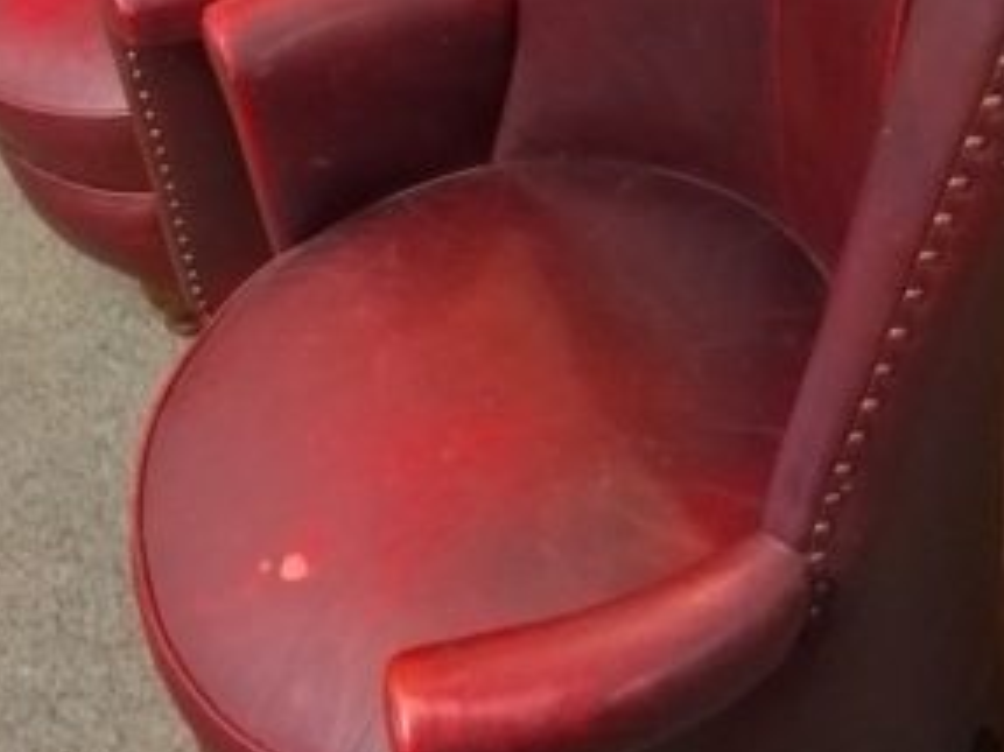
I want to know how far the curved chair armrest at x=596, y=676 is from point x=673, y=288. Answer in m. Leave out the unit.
0.45
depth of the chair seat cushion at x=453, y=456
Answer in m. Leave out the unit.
2.00
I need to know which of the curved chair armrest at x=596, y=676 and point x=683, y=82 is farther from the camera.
point x=683, y=82
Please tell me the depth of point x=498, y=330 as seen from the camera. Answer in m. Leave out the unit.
2.09
